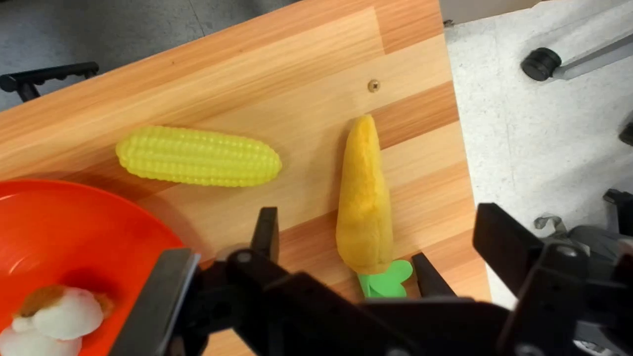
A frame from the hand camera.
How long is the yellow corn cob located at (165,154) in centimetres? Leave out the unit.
9.2
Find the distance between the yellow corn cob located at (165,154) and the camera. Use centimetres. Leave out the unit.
19.8
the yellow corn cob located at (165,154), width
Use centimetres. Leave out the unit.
3.1
